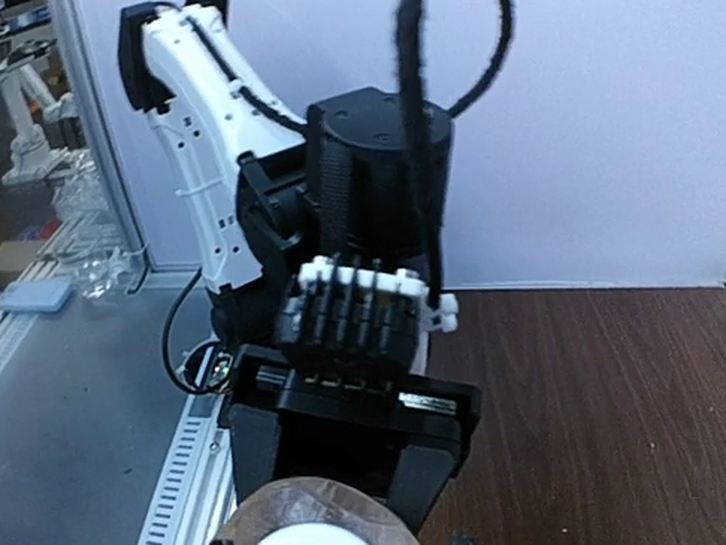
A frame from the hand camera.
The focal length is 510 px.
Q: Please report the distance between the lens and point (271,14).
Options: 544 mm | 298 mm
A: 544 mm
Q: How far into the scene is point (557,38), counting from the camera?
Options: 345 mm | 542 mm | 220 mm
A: 542 mm
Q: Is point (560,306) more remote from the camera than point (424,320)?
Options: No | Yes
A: Yes
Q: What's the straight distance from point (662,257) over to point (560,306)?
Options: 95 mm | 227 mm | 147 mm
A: 227 mm
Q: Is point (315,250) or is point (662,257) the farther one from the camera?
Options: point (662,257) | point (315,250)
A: point (662,257)
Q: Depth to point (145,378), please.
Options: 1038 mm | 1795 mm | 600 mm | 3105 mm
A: 600 mm
